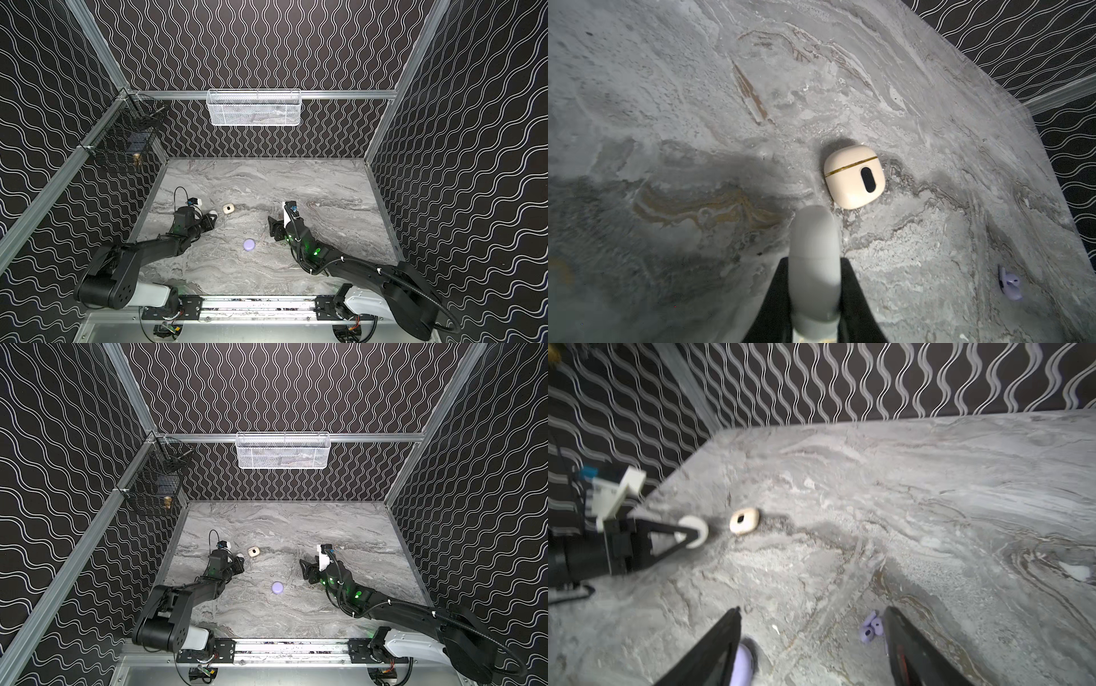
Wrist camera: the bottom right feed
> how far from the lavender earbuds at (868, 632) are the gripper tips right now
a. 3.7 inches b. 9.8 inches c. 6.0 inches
c
